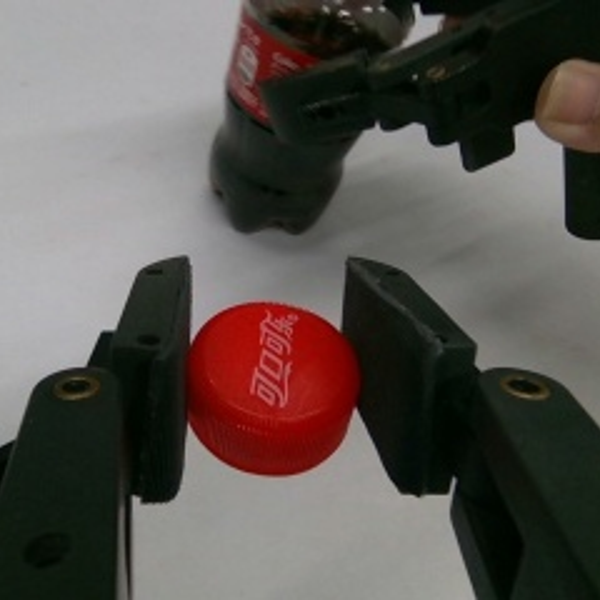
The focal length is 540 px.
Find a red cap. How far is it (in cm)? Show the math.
Position in the image: (273, 388)
Edges: (273, 303), (273, 473)
Apparent size = 473 − 303 = 170 px
Real size ≈ 3.0 cm
Distance from the camera = focal length × real size ÷ apparent size = 540 × 3.0 ÷ 170 = 9.5 cm
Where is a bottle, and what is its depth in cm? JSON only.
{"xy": [268, 173], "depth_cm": 22.9}
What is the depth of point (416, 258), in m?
0.272
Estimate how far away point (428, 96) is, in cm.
15.2
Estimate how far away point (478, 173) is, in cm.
31.6
